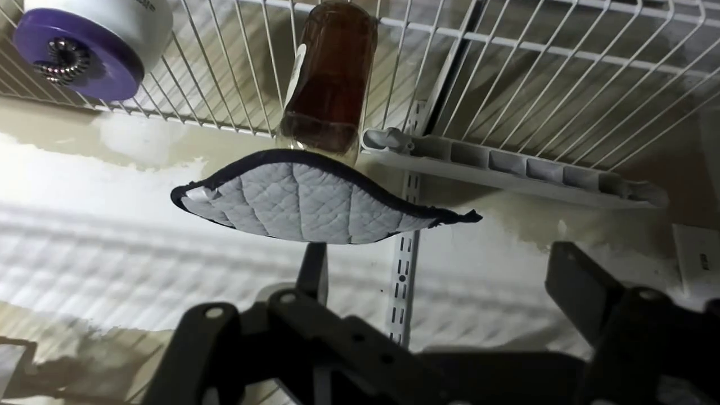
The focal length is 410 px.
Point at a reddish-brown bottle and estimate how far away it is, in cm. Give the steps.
Location: (337, 67)
Edges: (293, 70), (366, 86)
Size in pixels = sqrt((366 - 293)**2 + (86 - 70)**2) = 75 px
True size ~ 6.3 cm
Distance from the camera = focal length * true size / size in pixels = 410 * 6.3 / 75 = 34.4 cm
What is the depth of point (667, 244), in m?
0.61
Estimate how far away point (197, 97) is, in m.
0.54
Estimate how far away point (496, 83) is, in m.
0.42
